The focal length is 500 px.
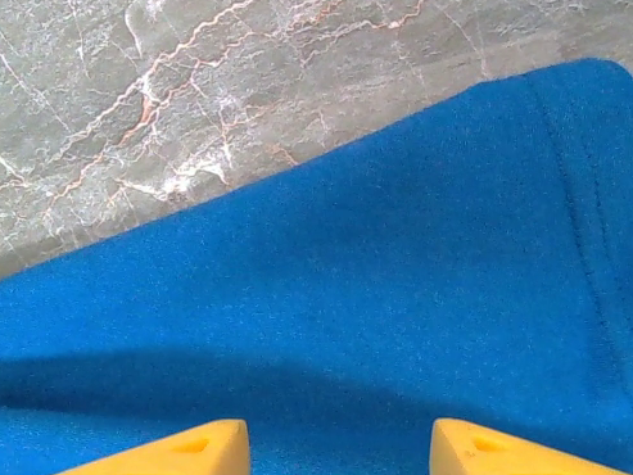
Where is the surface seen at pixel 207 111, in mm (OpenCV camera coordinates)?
(-32, -38, 152)

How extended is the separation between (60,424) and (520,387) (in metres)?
0.134

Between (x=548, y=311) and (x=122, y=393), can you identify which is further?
(x=122, y=393)

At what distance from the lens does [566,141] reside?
12.4 cm

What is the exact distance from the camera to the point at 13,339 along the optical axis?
0.155 m

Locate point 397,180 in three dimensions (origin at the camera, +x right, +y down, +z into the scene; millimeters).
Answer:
(21, -15, 132)

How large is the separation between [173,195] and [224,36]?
4.9 cm

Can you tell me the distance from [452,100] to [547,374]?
0.254ft

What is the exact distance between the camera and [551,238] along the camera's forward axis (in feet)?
0.421

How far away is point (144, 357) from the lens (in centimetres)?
15.0

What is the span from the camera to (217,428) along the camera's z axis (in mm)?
84

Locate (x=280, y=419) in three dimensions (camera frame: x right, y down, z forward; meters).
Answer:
(-0.010, 0.053, 0.145)

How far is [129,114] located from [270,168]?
0.047 meters

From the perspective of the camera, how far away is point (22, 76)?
16.1 cm

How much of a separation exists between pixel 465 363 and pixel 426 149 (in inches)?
2.33

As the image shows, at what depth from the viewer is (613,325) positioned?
0.127 m

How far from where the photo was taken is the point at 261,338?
0.472 ft

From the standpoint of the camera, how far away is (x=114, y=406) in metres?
0.154

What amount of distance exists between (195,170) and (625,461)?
0.146 m

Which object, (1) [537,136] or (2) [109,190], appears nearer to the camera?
(1) [537,136]
